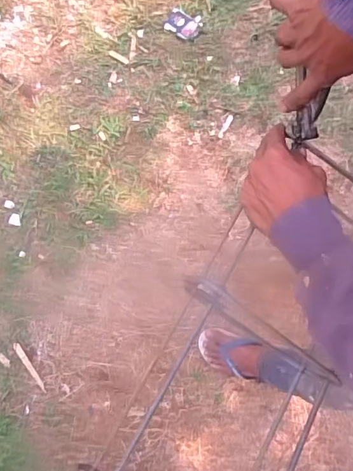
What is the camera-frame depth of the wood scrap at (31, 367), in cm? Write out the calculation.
Edge pixels: (14, 342), (45, 393)
Physical size across the view ≈ 15.7 cm
Size in pixels = √((45 − 14)² + (393 − 342)²) = 60 px
Focal length ≈ 450 px
Distance = focal length × physical size ÷ size in pixels = 450 × 15.7 ÷ 60 = 117.8 cm
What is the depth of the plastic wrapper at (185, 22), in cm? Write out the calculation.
Edge pixels: (166, 19), (201, 31)
Physical size across the view ≈ 11.9 cm
Size in pixels = √((201 − 166)² + (31 − 19)²) = 37 px
Distance = focal length × physical size ÷ size in pixels = 450 × 11.9 ÷ 37 = 144.7 cm
